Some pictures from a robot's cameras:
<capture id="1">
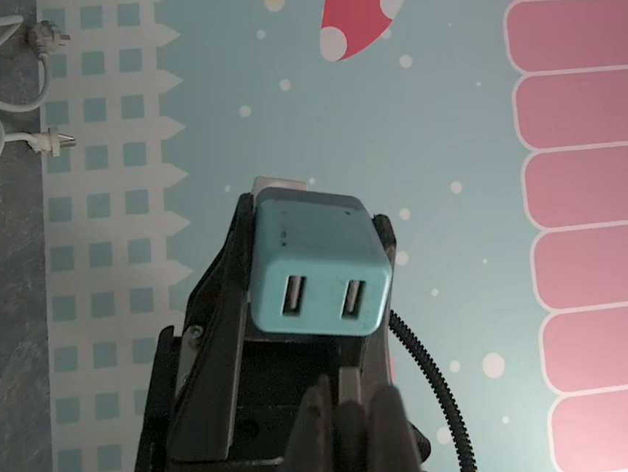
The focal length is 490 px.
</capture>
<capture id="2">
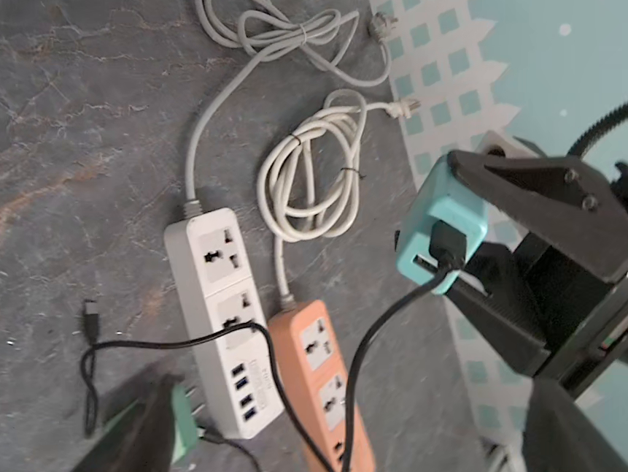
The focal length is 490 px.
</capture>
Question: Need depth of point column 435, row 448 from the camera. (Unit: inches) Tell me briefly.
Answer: I'd say 24.4 in.

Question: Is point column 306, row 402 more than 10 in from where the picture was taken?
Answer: Yes

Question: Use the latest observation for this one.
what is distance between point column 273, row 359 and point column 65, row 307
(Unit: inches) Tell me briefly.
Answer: Just about 6.2 in.

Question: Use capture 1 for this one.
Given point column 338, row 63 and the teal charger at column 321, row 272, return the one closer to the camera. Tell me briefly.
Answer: The teal charger at column 321, row 272 is nearer.

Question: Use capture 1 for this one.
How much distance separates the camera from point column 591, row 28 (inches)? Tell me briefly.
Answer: Estimated at 25.5 in.

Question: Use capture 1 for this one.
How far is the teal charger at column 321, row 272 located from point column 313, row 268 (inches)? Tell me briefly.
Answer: My estimate is 0.1 in.

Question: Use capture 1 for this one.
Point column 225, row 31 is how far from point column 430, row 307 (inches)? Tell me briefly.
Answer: ~17.9 in

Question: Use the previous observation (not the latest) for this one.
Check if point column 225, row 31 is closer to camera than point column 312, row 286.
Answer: No

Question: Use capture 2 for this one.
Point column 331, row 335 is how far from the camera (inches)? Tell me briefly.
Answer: Estimated at 18.6 in.

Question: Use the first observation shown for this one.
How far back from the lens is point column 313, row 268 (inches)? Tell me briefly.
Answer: 5.8 in, roughly.

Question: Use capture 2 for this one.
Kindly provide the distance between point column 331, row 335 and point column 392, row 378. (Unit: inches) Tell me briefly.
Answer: roughly 5.6 in

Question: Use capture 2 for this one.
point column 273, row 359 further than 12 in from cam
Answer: Yes

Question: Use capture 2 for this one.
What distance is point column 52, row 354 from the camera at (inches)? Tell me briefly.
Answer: Close to 12.9 in.

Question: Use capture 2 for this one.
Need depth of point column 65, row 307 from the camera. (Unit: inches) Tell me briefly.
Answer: 13.2 in or so.

